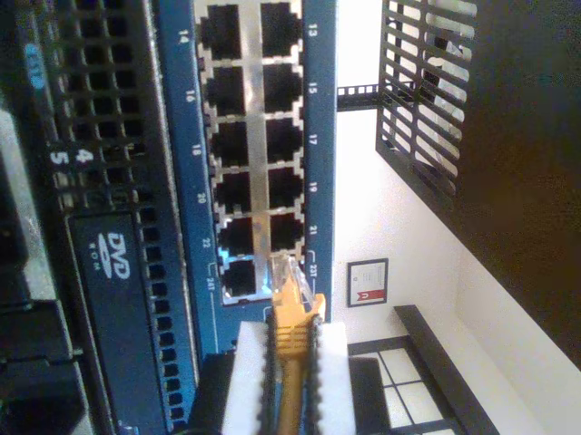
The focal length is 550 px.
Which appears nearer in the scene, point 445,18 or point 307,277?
point 307,277

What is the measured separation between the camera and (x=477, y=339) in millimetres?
4483

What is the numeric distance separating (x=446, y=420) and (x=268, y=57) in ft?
13.291

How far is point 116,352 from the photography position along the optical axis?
15.6 cm

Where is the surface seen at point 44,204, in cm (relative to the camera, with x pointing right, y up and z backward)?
(-6.0, 0.3, -13.3)

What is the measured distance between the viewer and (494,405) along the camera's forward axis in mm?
3886

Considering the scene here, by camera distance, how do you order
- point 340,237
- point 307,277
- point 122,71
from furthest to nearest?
point 340,237 → point 307,277 → point 122,71

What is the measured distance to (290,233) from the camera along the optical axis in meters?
0.164

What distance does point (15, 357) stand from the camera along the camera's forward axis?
0.150 metres

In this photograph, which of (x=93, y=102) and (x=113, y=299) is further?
(x=113, y=299)

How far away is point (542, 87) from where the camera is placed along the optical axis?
31.0 cm

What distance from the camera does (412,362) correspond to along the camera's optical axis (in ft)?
14.143

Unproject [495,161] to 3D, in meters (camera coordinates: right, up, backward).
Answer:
(0.132, 0.036, -0.370)

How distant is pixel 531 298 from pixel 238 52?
0.279 metres

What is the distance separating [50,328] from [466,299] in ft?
15.674

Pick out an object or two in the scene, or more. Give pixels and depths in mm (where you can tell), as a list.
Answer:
- clear plug [288, 274]
- blue network switch [320, 136]: 152 mm
- cable [292, 362]

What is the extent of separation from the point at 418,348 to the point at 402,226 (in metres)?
0.983

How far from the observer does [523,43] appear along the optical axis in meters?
0.324
